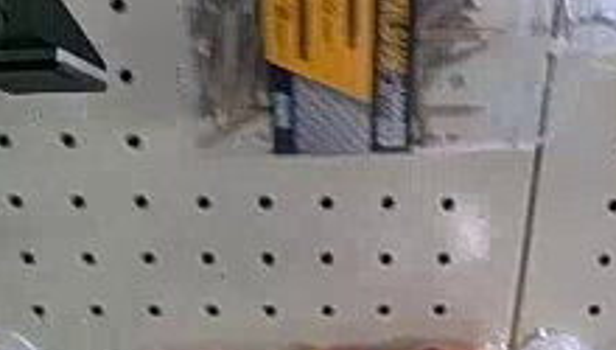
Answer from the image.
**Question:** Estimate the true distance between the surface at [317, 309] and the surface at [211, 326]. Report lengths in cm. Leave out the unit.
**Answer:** 5.5

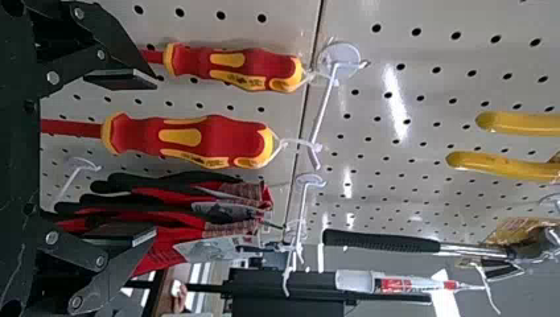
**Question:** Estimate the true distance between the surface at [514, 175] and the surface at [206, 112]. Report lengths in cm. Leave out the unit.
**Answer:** 24.2

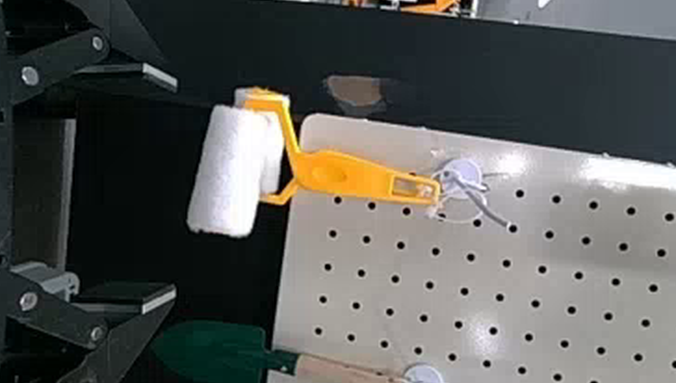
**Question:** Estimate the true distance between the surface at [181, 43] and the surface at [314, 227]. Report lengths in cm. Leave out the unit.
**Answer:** 20.7

